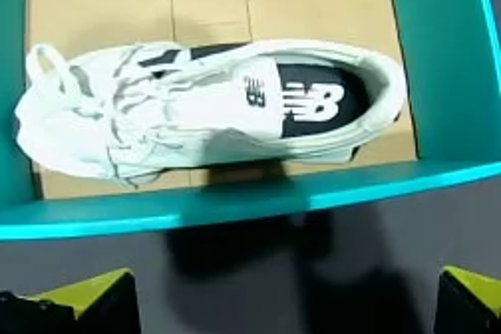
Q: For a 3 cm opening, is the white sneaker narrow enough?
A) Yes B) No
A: B)
